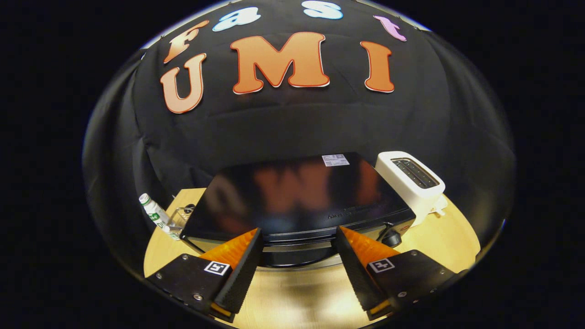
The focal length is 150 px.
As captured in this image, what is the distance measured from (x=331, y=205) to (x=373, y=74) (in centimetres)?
58.9

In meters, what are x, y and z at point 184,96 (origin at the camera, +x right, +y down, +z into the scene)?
(-0.472, -0.358, 0.415)

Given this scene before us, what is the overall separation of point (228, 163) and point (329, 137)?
1.482 ft

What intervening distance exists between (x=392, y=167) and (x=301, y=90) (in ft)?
1.312

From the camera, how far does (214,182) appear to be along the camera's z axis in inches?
9.38

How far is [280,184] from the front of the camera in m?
0.219

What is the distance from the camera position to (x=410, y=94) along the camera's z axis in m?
0.444

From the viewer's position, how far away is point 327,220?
154mm

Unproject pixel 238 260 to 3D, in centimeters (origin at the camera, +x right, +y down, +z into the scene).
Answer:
(-4.1, 7.3, 8.2)

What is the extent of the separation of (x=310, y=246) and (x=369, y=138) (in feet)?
1.909

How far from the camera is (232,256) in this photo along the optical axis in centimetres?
8.6

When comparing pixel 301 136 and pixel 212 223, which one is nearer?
pixel 212 223

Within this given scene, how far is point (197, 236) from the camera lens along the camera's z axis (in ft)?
0.450

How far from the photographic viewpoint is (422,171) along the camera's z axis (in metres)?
0.289

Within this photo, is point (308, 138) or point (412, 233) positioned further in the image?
point (308, 138)

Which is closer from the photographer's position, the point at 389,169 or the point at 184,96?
the point at 389,169

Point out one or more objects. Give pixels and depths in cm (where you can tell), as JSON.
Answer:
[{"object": "toaster oven", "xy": [297, 196], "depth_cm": 19.3}, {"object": "wooden table", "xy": [438, 237]}]

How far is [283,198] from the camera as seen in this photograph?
191 mm
